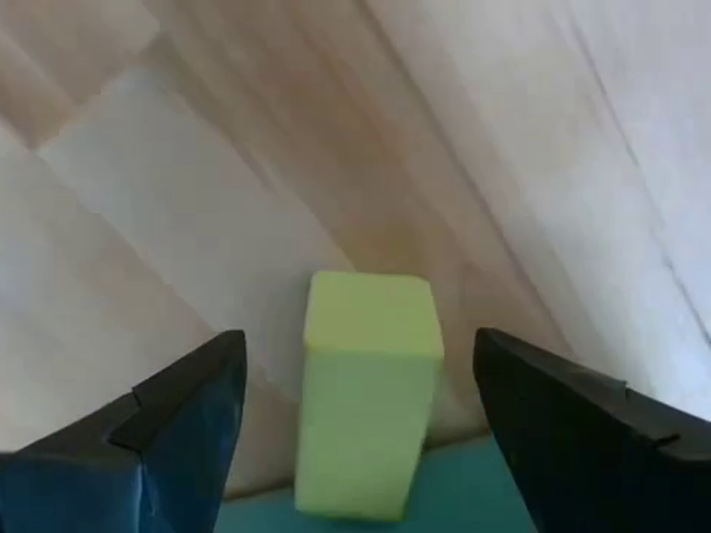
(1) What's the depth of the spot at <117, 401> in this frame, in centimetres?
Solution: 6.9 cm
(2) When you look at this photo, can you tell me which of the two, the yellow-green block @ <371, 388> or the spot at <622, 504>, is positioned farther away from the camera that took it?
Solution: The yellow-green block @ <371, 388>
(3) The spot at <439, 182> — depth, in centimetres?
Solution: 11.1 cm
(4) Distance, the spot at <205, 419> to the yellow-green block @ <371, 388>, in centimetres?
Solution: 3.5 cm
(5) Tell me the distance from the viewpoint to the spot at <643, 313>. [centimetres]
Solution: 13.0 cm
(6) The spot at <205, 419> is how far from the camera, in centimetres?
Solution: 7.7 cm
